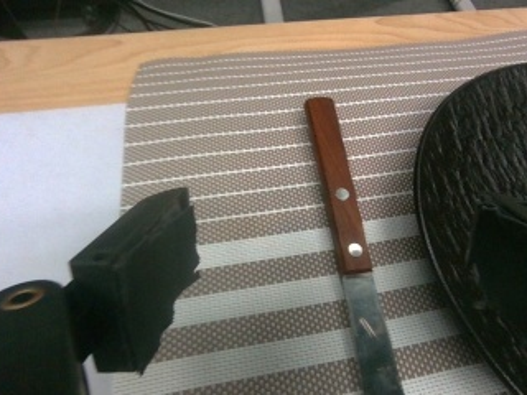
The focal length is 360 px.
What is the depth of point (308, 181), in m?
0.18
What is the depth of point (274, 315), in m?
0.14
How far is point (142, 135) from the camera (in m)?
0.19
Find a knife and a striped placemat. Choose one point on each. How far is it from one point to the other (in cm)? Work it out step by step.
Knife: pixel (358, 252), depth: about 15.2 cm
Striped placemat: pixel (257, 338), depth: about 14.0 cm
Gap in the image plane: about 5.2 cm
Depth gap = 15.2 - 14.0 = 1.2 cm
Straight-line distance = sqrt(gap in the image plane^2 + depth gap^2) = sqrt(5.2^2 + 1.2^2) = 5.3 cm
